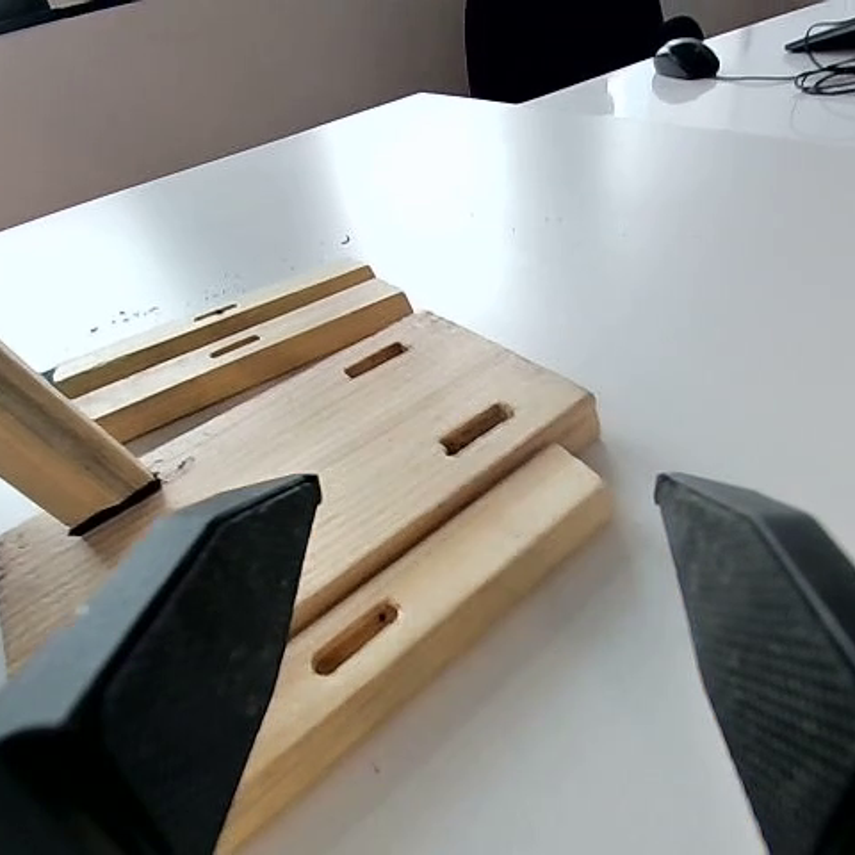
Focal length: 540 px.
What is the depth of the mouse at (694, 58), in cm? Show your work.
Actual size ≈ 8.3 cm
Opposite edges: (654, 58), (716, 58)
Apparent size = 716 − 654 = 62 px
Distance = focal length × actual size / apparent size = 540 × 8.3 / 62 = 72.3 cm
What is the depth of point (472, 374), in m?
0.258
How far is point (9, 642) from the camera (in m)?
0.183
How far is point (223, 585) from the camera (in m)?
0.071
